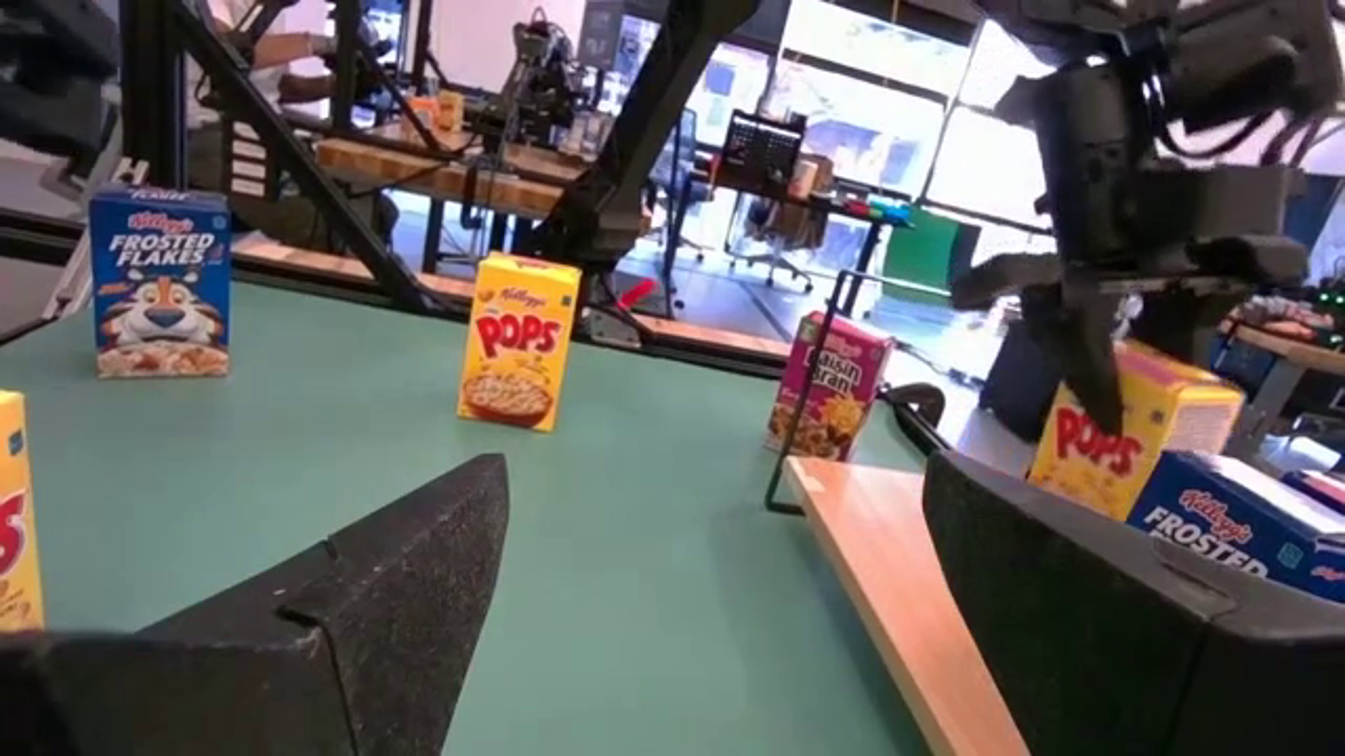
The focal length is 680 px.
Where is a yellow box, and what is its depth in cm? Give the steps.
Position in the image: (526, 297)
Opposite edges: (503, 424), (532, 258)
Size in the image = √((532 - 503)² + (424 - 258)²) = 169 px
True size ≈ 13.9 cm
Distance = focal length × true size / size in the image = 680 × 13.9 / 169 = 55.9 cm
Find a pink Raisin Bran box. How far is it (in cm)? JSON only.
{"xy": [856, 353], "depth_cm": 58.1}
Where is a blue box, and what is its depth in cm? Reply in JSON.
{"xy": [1215, 507], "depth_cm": 27.6}
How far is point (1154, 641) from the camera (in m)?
0.06
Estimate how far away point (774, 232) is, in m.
3.75
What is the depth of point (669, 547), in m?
0.48
